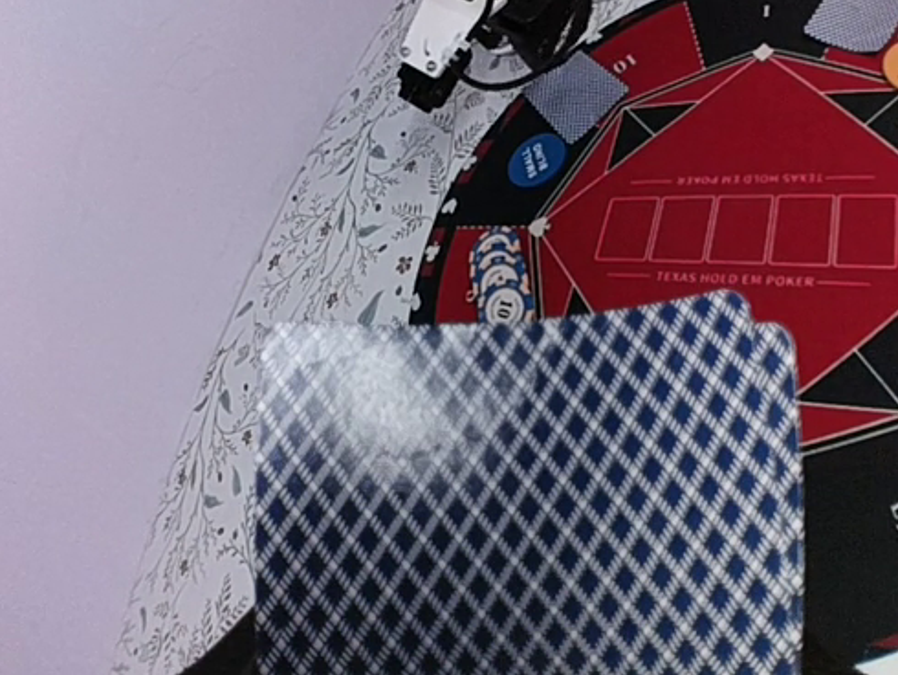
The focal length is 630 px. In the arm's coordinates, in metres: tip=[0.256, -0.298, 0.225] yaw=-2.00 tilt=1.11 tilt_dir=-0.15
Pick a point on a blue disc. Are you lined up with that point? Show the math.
Blue disc: pixel (537, 160)
Where the gripper would land, going straight down: (522, 579)
Gap right in the picture ≈ -0.103 m, after correcting for the viewing angle (in raw pixels, the point is right of the landing spot)
Gap up in the picture ≈ 0.312 m
Picture right, in the arm's axes = (cos(yaw), sin(yaw)) = (cos(-2.00), sin(-2.00)) = (-0.416, -0.909)
Picture up, in the arm's axes = (-sin(yaw), cos(yaw)) = (0.909, -0.416)
Move = gap right · picture right + gap up · picture up = -0.103 · (-0.416, -0.909) + 0.312 · (0.909, -0.416) = (0.326, -0.036) m
Goal = tip + move = (0.256, -0.298) + (0.326, -0.036) = (0.582, -0.334) m
Length of the move = √(0.326² + (-0.036)²) = 0.328 m
Lined up (within 0.02 m)? 0.328 ≥ 0.02, so no
